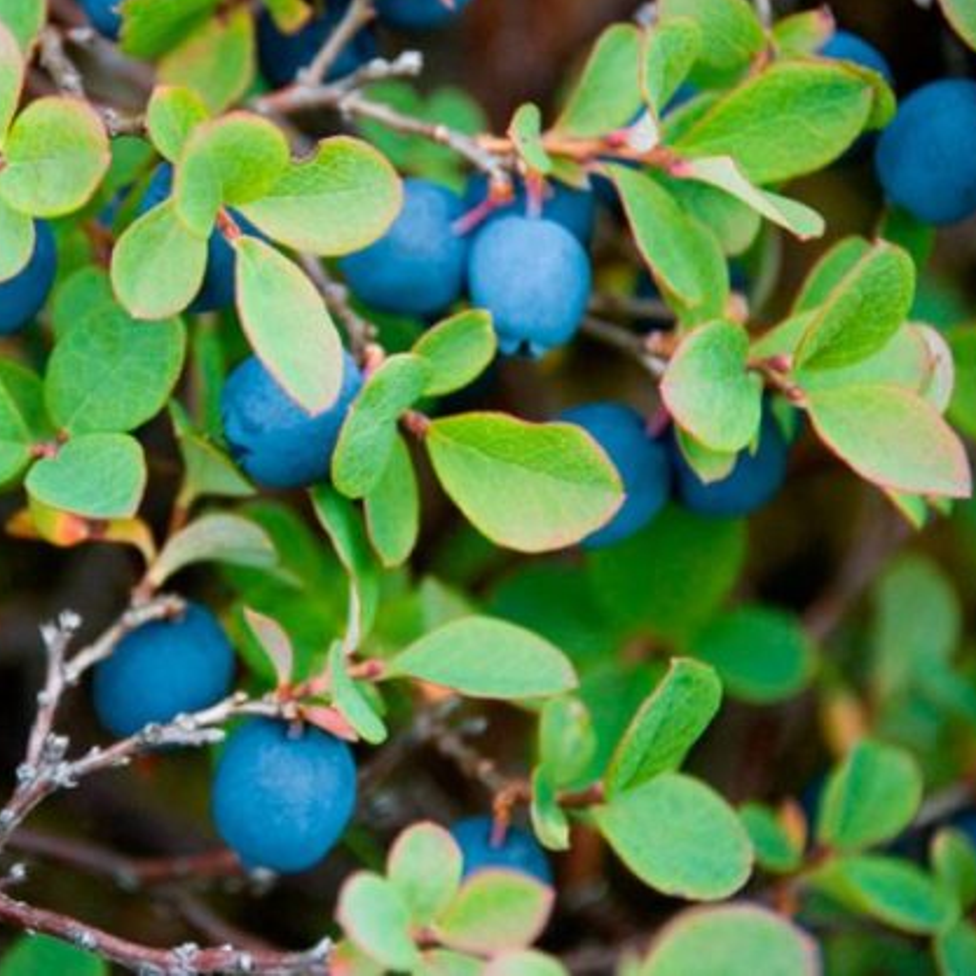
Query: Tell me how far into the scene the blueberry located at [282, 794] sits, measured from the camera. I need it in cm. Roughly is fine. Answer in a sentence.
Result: Its depth is about 18 cm.
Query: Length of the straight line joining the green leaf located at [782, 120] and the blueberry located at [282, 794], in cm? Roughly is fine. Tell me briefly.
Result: Straight line: 6 cm.
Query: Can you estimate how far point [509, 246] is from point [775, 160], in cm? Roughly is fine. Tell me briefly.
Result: Roughly 2 cm.
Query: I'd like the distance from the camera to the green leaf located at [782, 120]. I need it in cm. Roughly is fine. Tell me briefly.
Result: Roughly 19 cm.
